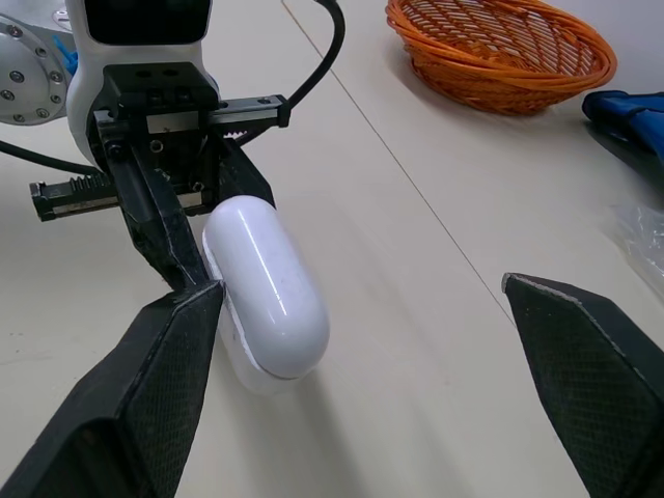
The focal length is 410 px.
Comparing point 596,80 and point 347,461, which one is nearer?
point 347,461

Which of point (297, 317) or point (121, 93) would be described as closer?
point (297, 317)

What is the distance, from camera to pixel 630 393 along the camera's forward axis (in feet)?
0.20

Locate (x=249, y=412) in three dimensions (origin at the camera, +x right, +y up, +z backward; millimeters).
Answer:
(-45, -86, -213)

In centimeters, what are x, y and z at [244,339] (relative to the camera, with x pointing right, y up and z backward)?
(-2.3, -2.3, -10.3)

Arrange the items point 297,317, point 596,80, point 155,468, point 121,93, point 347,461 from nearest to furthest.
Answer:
point 155,468
point 297,317
point 121,93
point 347,461
point 596,80

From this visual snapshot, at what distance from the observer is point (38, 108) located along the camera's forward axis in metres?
0.21

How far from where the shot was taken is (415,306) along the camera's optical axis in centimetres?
28.7

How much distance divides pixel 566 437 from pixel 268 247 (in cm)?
8.1

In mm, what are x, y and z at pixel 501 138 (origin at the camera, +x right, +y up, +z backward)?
(195, 130, -467)

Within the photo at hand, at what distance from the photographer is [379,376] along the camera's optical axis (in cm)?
24.5

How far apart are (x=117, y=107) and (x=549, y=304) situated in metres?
0.15

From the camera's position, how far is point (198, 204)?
188 millimetres

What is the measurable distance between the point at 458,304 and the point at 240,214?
221 mm

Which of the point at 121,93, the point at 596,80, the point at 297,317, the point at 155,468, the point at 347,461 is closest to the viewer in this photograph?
the point at 155,468

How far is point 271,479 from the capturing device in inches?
7.67

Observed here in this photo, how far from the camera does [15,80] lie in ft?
0.66

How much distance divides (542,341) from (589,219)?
0.38 m

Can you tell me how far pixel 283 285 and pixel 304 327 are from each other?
0.040ft

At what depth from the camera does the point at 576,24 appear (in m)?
0.53

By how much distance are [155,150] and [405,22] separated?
0.43 metres

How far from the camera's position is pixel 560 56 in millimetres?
542

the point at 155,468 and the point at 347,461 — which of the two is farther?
the point at 347,461
